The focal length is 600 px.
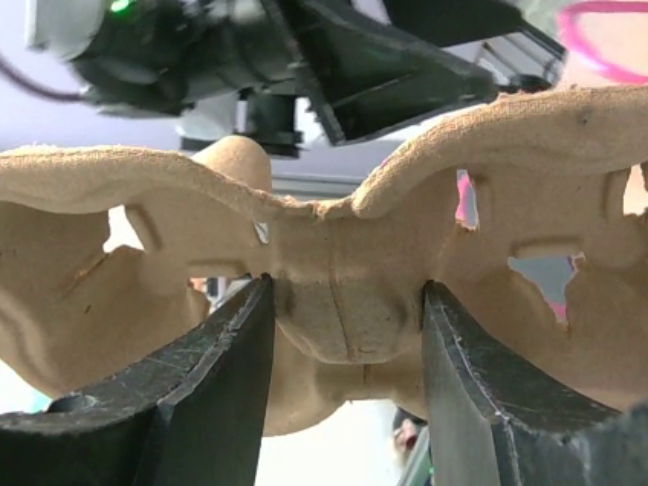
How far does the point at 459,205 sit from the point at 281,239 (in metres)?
0.047

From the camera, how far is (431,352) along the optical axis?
11.5cm

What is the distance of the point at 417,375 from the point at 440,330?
59mm

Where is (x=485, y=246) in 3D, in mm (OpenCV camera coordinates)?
(42, 1, 152)

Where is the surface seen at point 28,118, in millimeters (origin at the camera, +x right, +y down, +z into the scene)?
(-386, -164, 807)

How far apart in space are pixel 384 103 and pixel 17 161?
7.70 inches

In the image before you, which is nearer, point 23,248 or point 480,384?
point 480,384

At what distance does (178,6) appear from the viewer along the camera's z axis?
32.4cm

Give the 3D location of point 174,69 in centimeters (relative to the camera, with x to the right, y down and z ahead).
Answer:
(-8.3, -9.7, 33.9)

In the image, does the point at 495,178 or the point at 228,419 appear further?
the point at 495,178

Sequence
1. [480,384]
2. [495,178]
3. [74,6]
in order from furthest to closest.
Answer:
1. [74,6]
2. [495,178]
3. [480,384]

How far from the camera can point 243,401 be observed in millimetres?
105

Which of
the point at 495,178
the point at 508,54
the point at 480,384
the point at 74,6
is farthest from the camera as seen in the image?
the point at 508,54

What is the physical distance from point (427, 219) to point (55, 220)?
9.9cm

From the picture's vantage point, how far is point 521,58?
762mm

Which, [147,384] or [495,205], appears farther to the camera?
[495,205]

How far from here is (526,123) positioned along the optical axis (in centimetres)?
10.6

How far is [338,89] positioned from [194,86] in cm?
10.3

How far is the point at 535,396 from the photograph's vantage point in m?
0.077

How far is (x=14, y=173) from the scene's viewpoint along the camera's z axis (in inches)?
5.21

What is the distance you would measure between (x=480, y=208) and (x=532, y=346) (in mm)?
41

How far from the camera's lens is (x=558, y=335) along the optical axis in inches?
6.14

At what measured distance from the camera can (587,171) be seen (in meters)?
0.113
